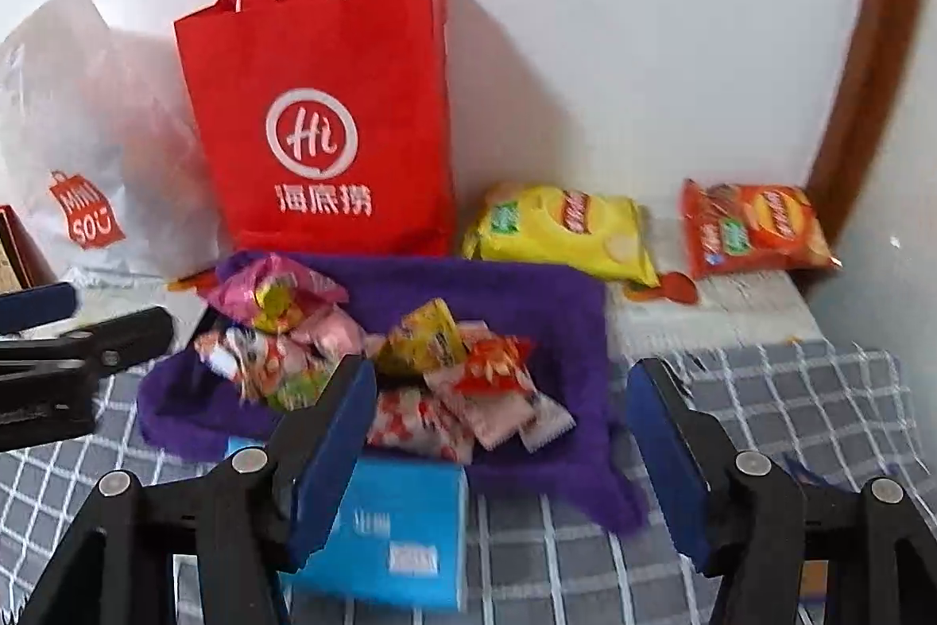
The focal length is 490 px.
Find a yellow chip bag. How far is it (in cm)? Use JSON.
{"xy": [524, 224], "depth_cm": 48.0}
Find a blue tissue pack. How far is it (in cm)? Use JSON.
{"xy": [396, 540], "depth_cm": 22.3}
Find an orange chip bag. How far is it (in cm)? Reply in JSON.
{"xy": [741, 227], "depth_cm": 49.8}
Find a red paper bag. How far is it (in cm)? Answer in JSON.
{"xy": [317, 87], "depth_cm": 36.2}
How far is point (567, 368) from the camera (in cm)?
36.3
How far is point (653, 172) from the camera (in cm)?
55.1
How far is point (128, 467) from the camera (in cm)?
27.5
